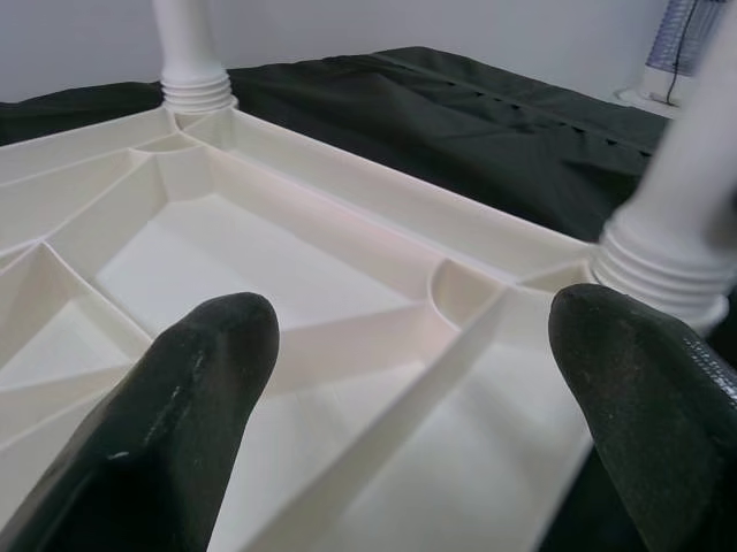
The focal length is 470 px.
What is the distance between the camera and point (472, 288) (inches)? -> about 8.3in
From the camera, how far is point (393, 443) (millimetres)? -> about 168mm
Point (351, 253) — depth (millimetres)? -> about 252mm
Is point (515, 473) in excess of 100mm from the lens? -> yes
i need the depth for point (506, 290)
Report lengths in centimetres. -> about 20.1cm
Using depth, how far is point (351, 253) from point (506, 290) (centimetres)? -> about 8.7cm
